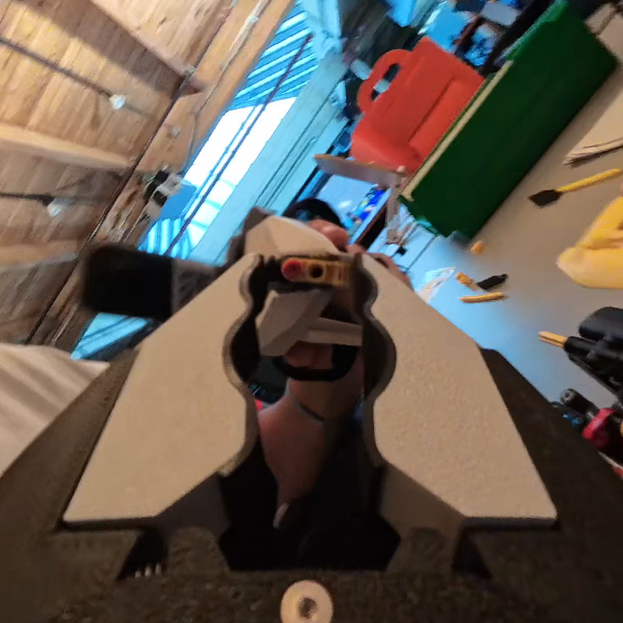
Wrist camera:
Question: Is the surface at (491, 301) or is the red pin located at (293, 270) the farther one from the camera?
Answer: surface at (491, 301)

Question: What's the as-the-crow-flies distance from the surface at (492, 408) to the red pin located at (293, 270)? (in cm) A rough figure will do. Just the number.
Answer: 8

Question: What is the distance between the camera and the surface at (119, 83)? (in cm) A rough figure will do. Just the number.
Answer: 429

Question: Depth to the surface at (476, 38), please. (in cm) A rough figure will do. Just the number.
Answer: 413

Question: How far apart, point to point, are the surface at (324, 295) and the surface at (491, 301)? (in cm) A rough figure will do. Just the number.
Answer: 28

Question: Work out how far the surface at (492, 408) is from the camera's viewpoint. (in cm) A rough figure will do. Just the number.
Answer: 8

